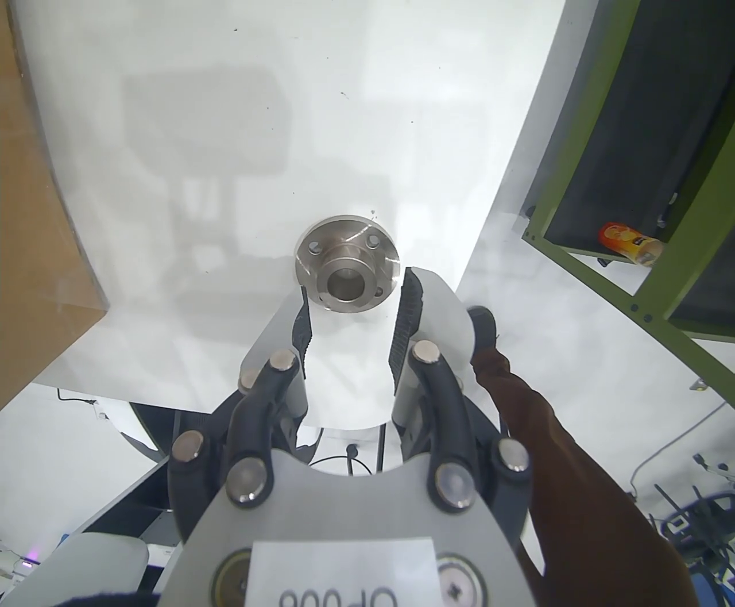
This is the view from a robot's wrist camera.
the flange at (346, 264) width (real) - 5.5 centimeters.
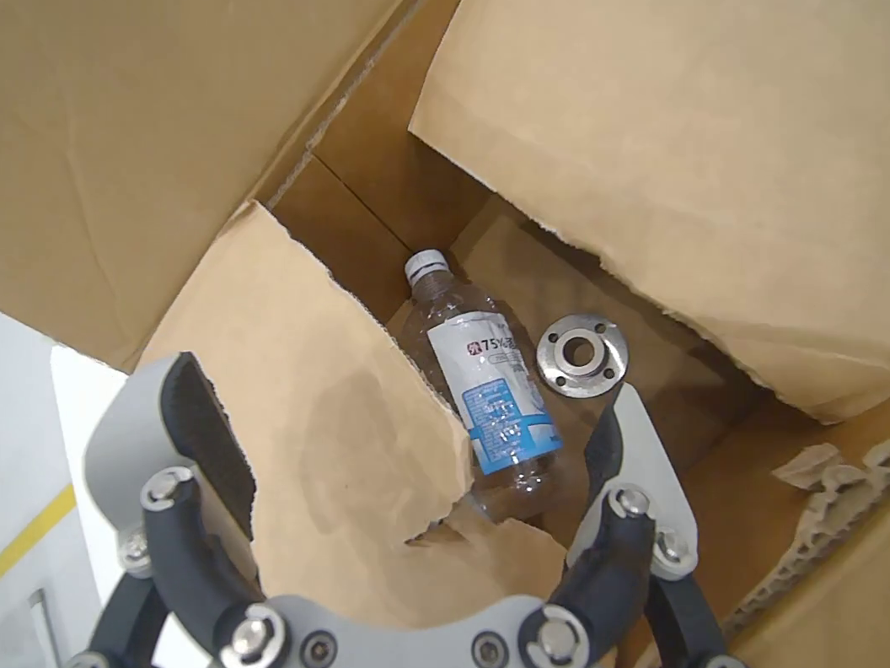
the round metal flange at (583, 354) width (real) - 5.7 centimeters.
